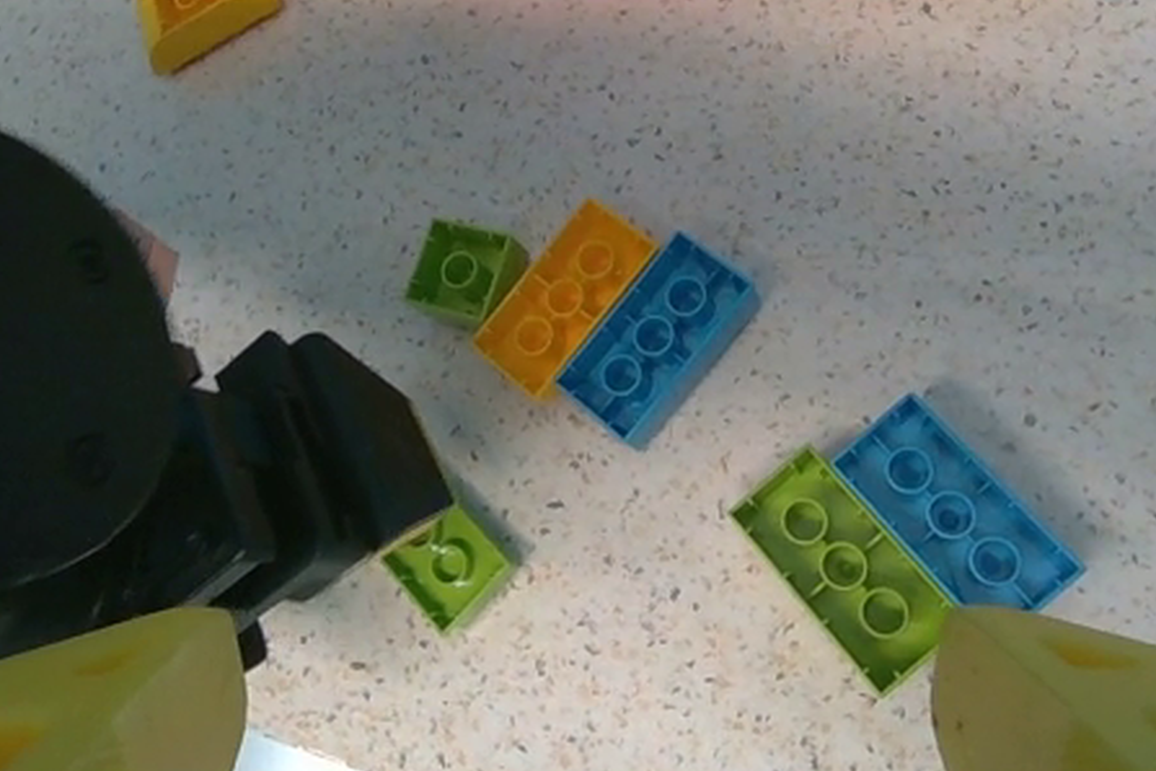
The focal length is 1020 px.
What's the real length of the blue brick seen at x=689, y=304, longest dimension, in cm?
6.3 centimetres
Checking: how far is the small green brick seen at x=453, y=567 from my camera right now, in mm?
328 millimetres
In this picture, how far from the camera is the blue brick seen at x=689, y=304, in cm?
32.4 centimetres
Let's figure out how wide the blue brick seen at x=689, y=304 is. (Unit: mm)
35 millimetres
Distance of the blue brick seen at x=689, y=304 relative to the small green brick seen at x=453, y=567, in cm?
11.4 centimetres
